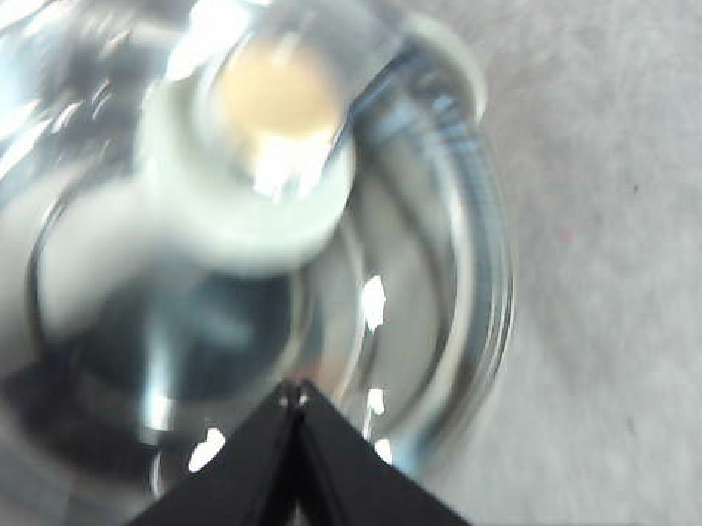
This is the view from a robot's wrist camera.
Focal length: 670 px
Align with the lid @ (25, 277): left or right?
(A) left
(B) right
=> A
How far in front of the end effector tip, along its axis, is the lid?
(A) 3.5 in
(B) 5.9 in
=> B
